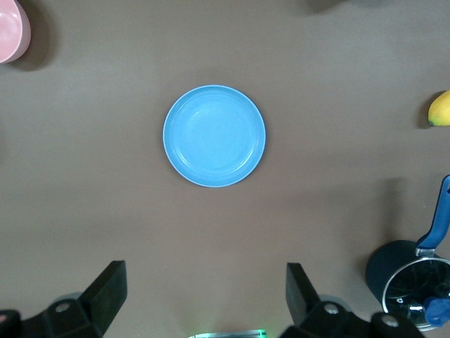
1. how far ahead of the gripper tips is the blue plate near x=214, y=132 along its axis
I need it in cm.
39.5 cm
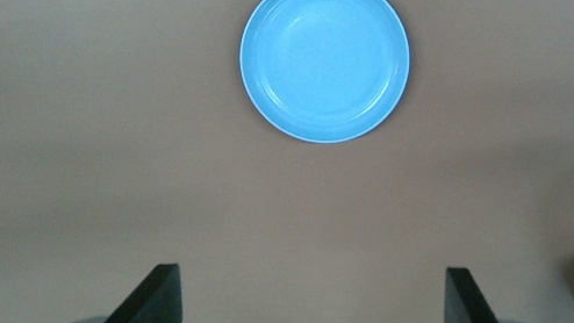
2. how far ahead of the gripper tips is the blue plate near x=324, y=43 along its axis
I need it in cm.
39.4 cm
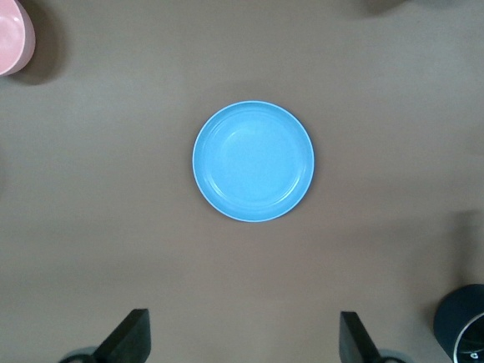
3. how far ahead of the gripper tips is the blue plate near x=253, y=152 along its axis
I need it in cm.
39.4 cm
